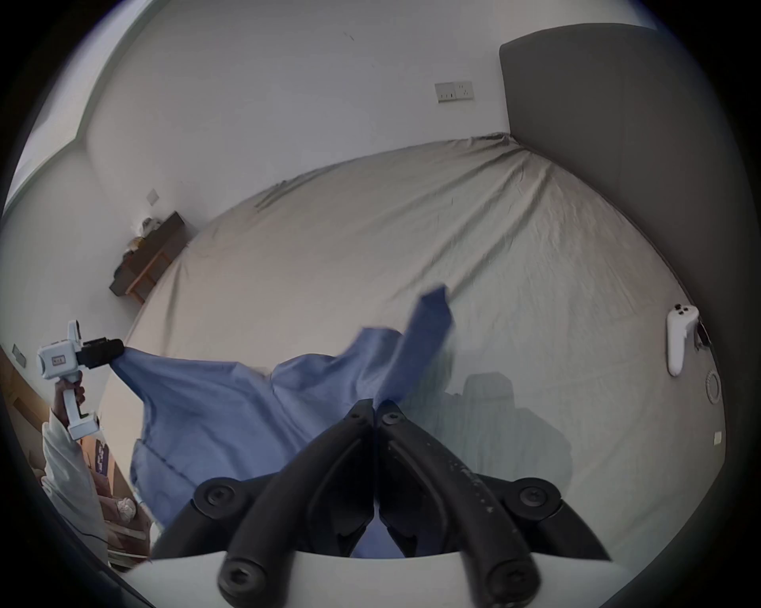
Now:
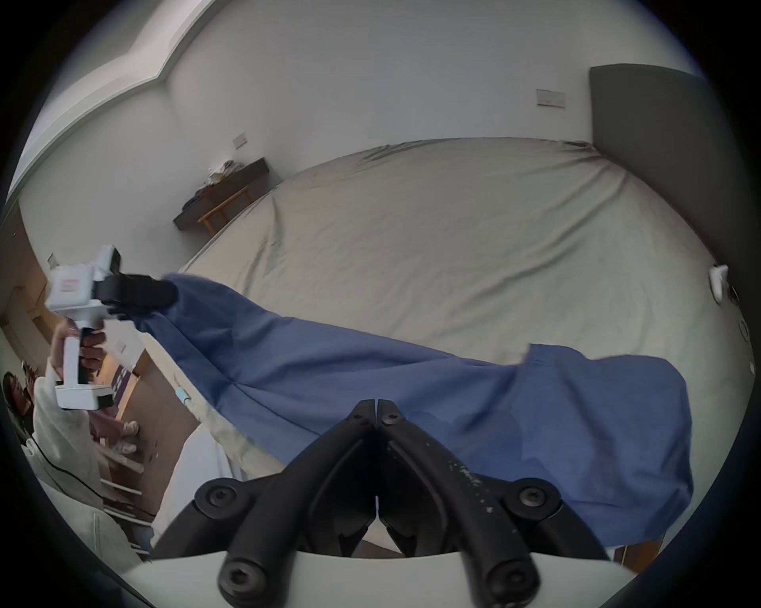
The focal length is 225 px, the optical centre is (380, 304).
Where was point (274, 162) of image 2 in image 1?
[186, 214]
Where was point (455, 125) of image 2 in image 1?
[349, 145]
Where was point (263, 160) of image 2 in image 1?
[176, 214]
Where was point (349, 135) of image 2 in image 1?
[247, 177]
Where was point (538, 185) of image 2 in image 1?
[403, 237]
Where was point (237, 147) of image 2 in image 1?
[151, 203]
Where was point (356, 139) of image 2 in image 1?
[254, 179]
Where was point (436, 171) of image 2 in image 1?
[300, 232]
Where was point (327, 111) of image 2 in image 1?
[221, 156]
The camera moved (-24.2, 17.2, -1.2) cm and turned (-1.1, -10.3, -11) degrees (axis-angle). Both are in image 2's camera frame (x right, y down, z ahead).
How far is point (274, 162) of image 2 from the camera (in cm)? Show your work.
Same point in image 1: (186, 214)
Lens distortion: too large to triangulate
Estimated depth: about 143.7 cm
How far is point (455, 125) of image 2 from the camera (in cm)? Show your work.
Same point in image 1: (349, 145)
Lens distortion: too large to triangulate
Estimated depth: about 94.1 cm
